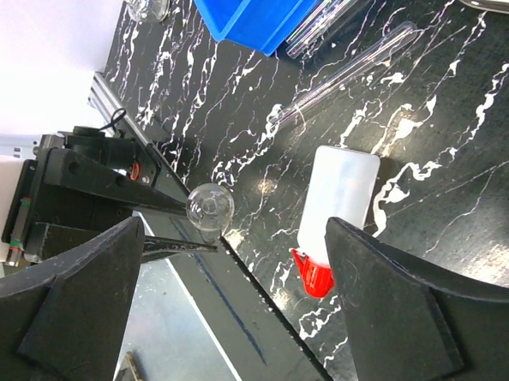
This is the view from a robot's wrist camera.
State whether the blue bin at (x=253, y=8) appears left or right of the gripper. right
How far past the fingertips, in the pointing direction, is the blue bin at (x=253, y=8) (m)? 0.277
